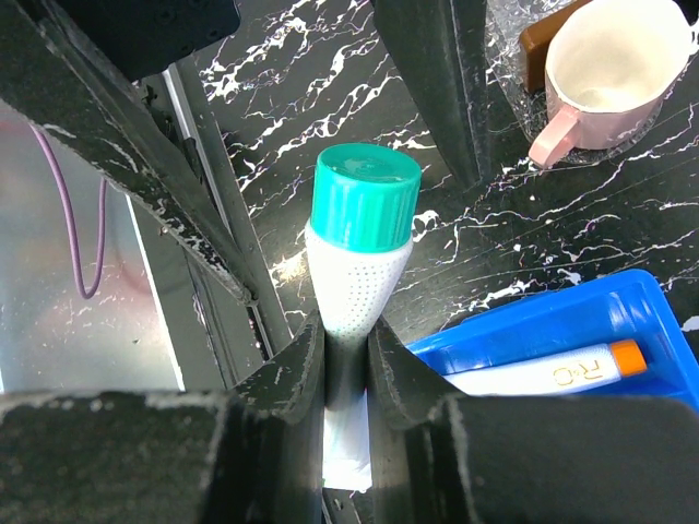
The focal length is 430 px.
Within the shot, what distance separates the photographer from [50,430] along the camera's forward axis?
0.032 metres

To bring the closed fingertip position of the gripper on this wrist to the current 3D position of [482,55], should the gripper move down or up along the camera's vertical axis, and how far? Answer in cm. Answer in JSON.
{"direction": "up", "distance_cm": 7.0}

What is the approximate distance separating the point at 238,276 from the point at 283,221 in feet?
1.294

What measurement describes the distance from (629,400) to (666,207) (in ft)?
1.357

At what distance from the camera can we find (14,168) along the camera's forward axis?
696 millimetres

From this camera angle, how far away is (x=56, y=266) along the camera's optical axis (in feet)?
2.095

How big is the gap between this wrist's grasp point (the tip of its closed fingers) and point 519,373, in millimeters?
271

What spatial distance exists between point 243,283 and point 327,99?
425 mm

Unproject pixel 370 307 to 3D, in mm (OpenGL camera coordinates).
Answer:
(5, -11, -115)

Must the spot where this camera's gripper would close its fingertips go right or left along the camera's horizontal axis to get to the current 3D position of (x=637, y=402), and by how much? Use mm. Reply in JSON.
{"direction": "right", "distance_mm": 25}

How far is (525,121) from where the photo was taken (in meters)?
0.409

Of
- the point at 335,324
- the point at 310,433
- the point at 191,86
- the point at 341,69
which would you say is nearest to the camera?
the point at 310,433

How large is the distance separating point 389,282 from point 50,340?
2.291 ft

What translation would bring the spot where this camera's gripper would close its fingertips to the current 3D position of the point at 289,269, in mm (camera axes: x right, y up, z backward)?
(-72, 17, -343)

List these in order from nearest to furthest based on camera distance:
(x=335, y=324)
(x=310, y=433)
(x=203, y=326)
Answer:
(x=310, y=433) < (x=335, y=324) < (x=203, y=326)

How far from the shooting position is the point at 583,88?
36.7cm

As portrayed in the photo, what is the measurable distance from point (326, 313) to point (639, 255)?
0.356m

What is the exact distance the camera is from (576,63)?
32.2 cm

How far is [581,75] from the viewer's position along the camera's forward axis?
0.343m

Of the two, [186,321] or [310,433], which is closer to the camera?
[310,433]

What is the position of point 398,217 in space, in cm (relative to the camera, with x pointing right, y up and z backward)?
(1.1, 1.2, -10.5)

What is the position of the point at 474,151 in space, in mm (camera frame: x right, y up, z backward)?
(33, 31, -116)

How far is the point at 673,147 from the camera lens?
363 millimetres

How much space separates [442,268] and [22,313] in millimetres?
651

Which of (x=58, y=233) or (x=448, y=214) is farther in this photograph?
(x=58, y=233)

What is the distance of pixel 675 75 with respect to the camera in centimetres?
26.7

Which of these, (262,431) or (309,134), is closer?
(262,431)
